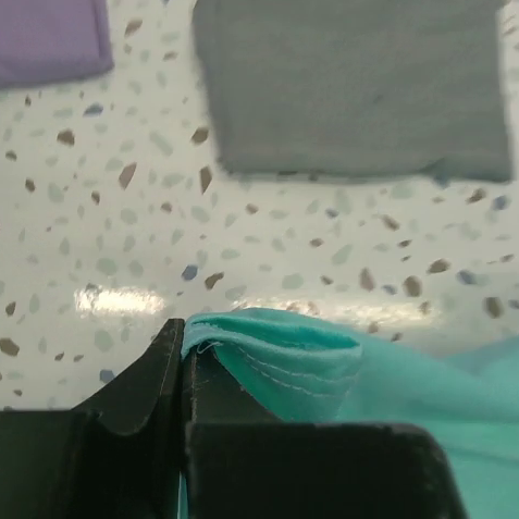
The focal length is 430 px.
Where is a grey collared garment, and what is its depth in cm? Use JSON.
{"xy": [345, 86], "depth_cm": 39.5}
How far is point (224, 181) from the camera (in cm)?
40.0
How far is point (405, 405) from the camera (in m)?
0.254
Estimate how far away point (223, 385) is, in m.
0.089
